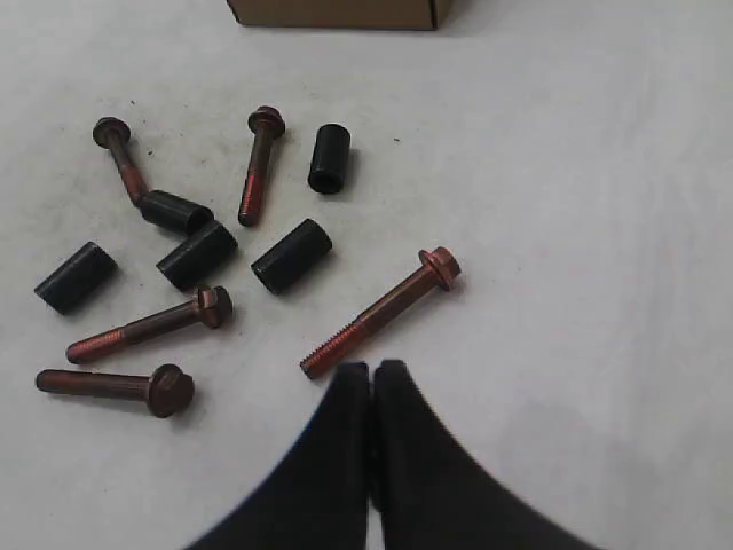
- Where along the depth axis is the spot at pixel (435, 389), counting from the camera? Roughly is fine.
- 20cm
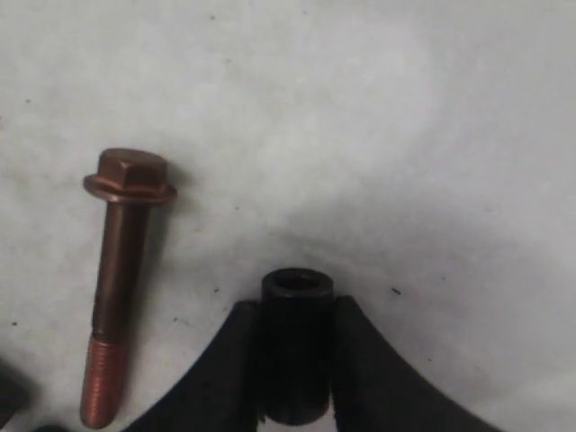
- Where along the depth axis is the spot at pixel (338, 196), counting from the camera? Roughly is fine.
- 12cm
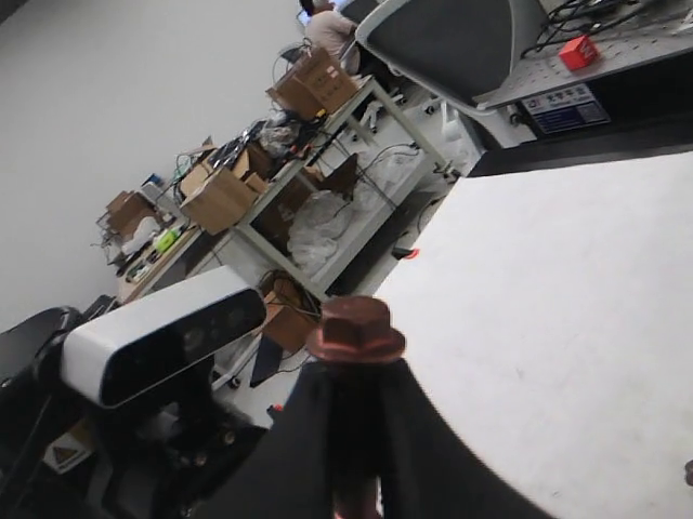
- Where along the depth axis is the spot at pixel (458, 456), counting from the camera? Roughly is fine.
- 8cm
